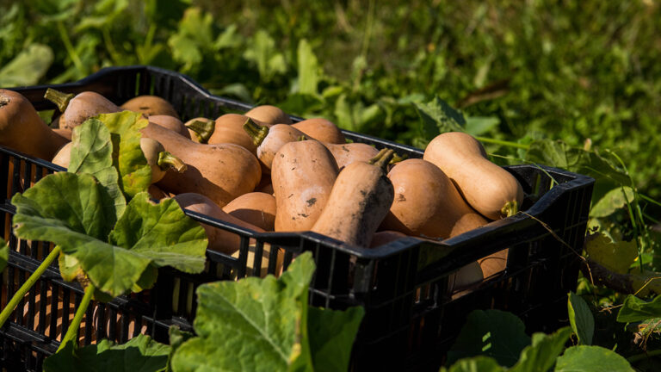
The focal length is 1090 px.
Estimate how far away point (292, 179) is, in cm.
157.7
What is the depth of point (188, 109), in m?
2.210
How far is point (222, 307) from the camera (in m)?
1.224
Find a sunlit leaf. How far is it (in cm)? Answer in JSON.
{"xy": [581, 319], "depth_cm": 141.7}
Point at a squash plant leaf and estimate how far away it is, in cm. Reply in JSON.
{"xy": [93, 226], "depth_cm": 137.5}
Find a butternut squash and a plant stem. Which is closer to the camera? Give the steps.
Butternut squash: at (207, 167), depth ≈ 170.9 cm
Plant stem: at (77, 317), depth ≈ 137.2 cm
Depths: 137.2 < 170.9
Answer: plant stem
